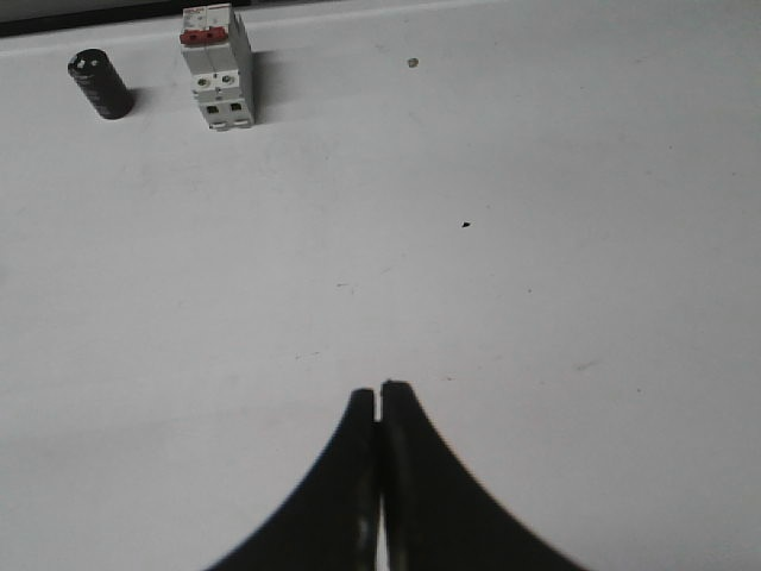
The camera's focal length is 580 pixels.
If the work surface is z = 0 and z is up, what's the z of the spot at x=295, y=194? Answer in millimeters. 0
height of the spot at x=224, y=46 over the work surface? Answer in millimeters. 65
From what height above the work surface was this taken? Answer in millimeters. 350
